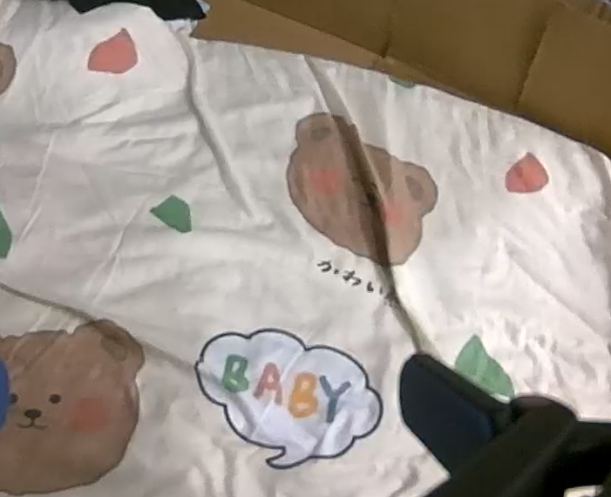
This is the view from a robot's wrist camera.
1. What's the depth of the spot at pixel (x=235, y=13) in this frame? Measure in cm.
98 centimetres
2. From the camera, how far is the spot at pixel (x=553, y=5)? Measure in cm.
76 centimetres
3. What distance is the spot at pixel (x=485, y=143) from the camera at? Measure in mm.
857 millimetres
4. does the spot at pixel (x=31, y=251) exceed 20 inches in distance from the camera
yes
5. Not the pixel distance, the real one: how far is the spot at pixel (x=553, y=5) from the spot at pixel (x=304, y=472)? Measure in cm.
64 centimetres
